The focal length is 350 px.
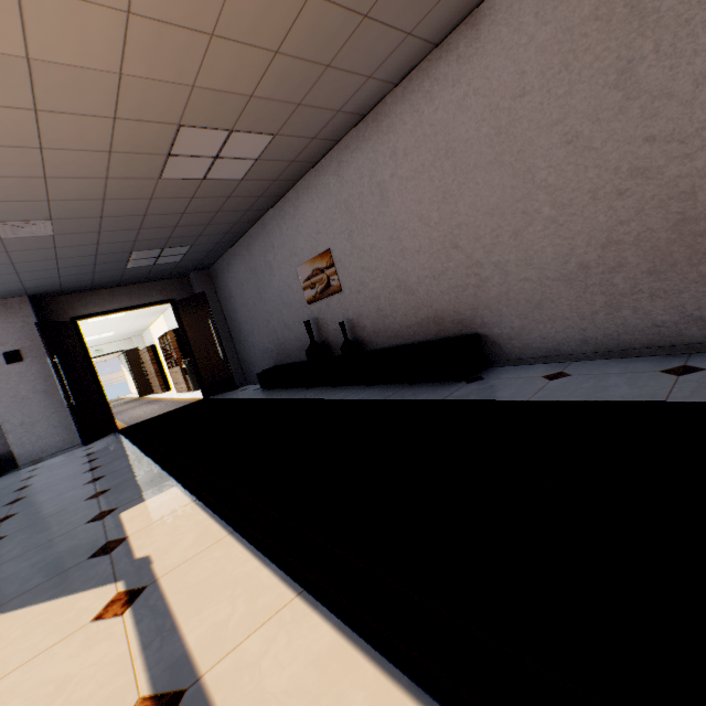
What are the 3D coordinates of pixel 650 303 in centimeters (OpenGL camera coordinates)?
(217, 36, -258)

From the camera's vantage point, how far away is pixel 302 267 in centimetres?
566

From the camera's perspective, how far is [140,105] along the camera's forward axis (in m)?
2.81

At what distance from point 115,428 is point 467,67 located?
8523mm

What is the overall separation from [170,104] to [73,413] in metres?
6.17

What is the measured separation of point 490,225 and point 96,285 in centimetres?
761

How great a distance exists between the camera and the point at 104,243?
5.25m

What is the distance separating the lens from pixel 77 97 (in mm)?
2557

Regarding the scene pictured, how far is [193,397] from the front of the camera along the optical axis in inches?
386

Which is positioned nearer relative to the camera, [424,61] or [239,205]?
[424,61]

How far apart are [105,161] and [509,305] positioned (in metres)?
4.09

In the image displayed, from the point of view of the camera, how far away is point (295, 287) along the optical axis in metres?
6.03

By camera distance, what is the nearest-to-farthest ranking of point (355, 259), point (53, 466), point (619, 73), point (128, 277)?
1. point (619, 73)
2. point (355, 259)
3. point (53, 466)
4. point (128, 277)

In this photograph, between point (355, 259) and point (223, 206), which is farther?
point (223, 206)

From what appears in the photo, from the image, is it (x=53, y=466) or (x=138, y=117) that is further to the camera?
(x=53, y=466)

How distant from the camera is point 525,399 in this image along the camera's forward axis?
2529mm

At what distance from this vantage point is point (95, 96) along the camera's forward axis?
8.51 ft

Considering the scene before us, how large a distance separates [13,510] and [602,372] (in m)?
5.72

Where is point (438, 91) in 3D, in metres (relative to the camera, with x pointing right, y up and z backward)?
(0.79, 2.43, -3.27)

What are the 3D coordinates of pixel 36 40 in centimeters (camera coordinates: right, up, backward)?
(-186, 184, -207)

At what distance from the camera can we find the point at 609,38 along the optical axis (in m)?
2.34

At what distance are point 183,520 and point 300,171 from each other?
173 inches

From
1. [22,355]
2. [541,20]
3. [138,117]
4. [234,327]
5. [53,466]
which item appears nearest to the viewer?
[541,20]
